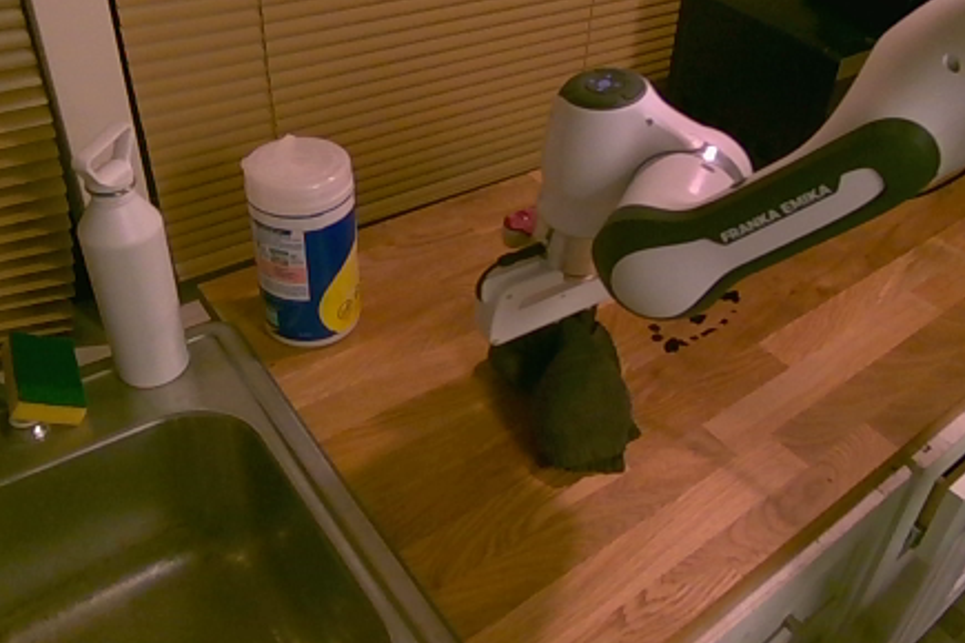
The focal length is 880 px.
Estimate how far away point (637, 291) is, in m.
0.649
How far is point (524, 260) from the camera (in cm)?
78.5
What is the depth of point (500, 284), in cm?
78.1
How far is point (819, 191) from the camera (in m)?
0.577
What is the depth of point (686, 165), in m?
0.689
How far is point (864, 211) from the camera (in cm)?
57.9
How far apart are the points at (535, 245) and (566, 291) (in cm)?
6.4
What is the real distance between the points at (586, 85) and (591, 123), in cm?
3.7
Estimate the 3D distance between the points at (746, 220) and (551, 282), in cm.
25.0
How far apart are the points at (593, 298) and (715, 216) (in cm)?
27.0
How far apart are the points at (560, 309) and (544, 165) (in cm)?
16.4
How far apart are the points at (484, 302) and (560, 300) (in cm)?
7.6
